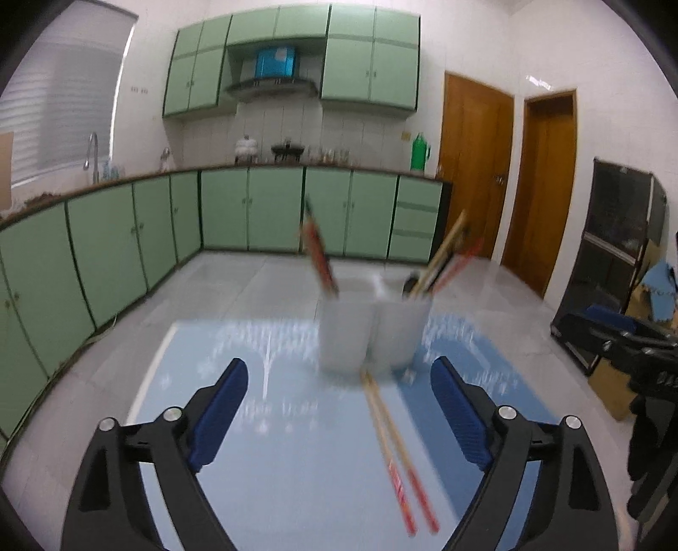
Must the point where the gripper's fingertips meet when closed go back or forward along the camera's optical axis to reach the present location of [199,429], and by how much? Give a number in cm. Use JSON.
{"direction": "back", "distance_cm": 6.6}

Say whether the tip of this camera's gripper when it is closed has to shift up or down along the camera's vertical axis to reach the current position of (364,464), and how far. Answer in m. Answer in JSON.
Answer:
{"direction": "down", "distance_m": 0.149}

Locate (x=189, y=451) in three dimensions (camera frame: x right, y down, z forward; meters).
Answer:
(-0.044, 0.048, 0.056)

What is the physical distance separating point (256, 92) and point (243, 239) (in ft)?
4.507

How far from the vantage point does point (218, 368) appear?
326 mm

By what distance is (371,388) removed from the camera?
1.067ft

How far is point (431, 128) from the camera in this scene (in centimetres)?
210.8

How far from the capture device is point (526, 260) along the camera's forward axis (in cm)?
224.1

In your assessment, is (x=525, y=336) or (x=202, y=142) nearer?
(x=525, y=336)

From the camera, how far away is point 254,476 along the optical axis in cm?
19.9

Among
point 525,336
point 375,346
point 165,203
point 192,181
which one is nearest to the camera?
point 375,346

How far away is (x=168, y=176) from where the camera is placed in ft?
4.706

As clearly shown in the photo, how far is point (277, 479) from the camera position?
200 millimetres

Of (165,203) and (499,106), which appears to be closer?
(165,203)

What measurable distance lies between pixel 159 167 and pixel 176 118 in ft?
1.811

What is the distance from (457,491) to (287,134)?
2697 millimetres

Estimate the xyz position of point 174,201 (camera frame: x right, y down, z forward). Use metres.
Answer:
(-1.219, -0.647, 1.578)

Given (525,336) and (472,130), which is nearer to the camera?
(525,336)

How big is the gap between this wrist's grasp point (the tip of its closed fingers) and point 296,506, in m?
0.179

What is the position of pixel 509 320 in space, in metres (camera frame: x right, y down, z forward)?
(1.162, 0.222, 1.487)

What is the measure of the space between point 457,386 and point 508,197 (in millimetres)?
3089

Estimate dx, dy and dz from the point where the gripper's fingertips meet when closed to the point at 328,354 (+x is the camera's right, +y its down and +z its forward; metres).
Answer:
(-0.014, 0.055, 0.212)

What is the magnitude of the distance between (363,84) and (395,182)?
2.878 feet

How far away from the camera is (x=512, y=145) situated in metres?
2.081

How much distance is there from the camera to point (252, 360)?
1.158ft

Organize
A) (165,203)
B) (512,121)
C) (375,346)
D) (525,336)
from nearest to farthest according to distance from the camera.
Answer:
(375,346), (525,336), (165,203), (512,121)

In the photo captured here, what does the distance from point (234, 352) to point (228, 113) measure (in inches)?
106.27
